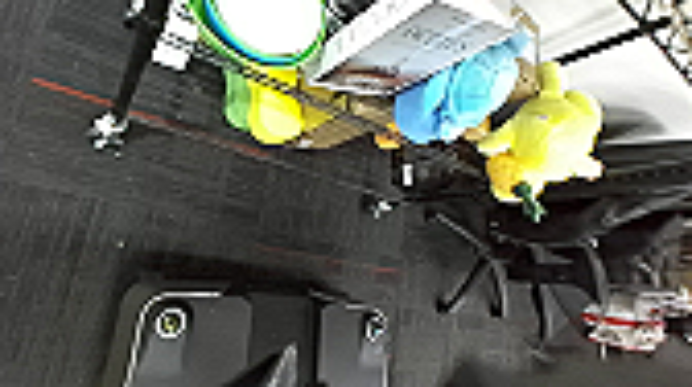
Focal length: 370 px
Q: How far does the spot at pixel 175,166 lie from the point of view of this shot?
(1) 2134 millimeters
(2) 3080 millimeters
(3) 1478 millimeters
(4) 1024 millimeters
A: 4
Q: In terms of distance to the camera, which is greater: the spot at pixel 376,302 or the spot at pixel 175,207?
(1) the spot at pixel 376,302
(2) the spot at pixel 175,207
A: 1
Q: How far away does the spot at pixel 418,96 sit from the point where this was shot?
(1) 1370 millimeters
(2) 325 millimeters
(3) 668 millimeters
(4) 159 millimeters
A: 3
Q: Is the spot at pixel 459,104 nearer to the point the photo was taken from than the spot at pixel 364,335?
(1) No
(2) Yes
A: 2
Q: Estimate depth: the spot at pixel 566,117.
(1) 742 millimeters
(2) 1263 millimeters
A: 1
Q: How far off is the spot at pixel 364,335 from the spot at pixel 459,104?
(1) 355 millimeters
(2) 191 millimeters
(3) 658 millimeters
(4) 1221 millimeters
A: 3
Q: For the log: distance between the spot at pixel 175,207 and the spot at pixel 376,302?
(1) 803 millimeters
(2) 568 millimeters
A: 1
